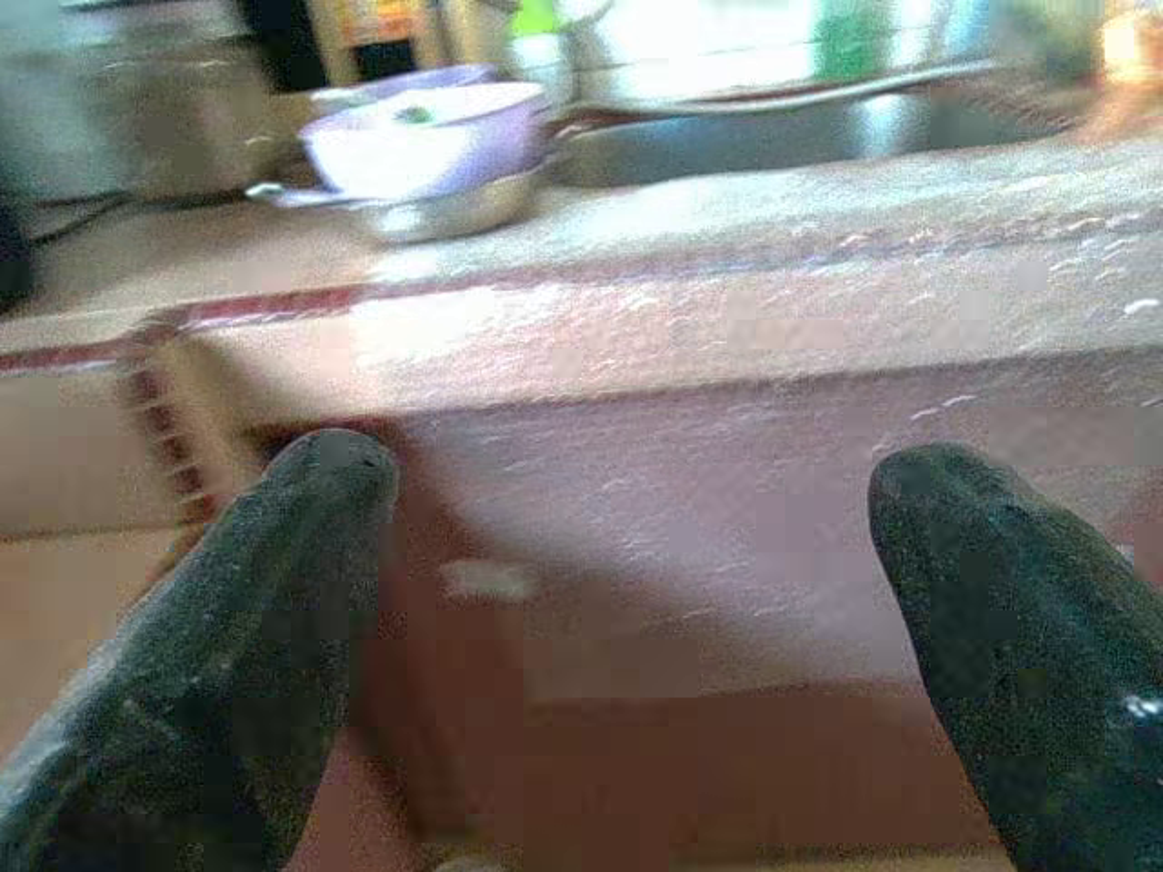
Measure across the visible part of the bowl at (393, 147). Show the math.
Actual size ≈ 13.7 cm
Opposite edges: (312, 157), (541, 129)
Size in pixels = sqrt((541 - 312)^2 + (157 - 129)^2) = 231 px
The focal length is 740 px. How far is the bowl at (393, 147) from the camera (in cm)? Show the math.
Distance from the camera = focal length * actual size / size in pixels = 740 * 13.7 / 231 = 43.9 cm
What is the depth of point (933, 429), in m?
0.417
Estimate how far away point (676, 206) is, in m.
0.434
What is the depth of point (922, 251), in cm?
35.9
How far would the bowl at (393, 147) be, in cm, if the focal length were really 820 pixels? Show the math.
Distance from the camera = focal length * actual size / size in pixels = 820 * 13.7 / 231 = 48.6 cm
